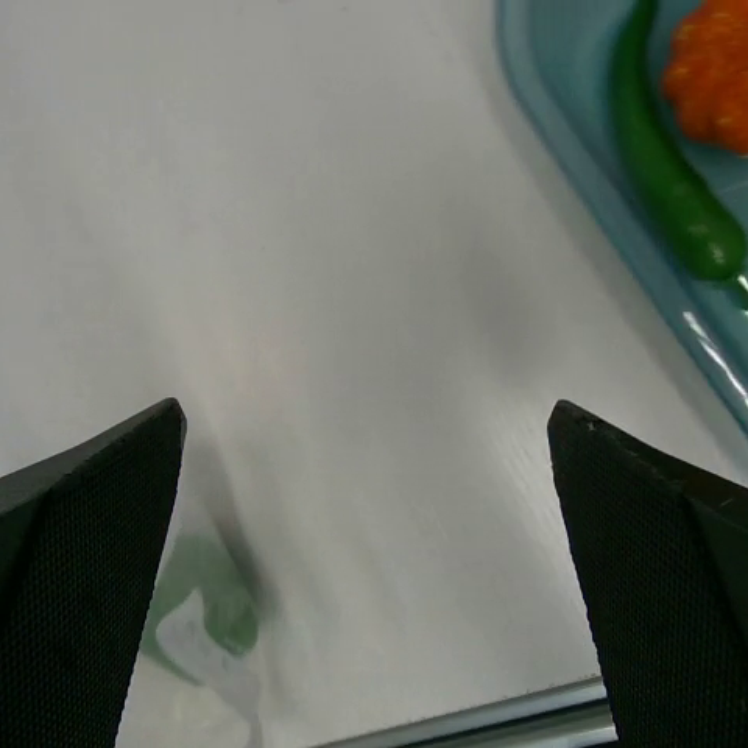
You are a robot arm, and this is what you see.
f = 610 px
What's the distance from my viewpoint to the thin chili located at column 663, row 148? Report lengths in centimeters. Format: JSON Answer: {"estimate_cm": 31.2}
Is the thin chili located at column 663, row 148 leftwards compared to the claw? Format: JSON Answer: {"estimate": false}
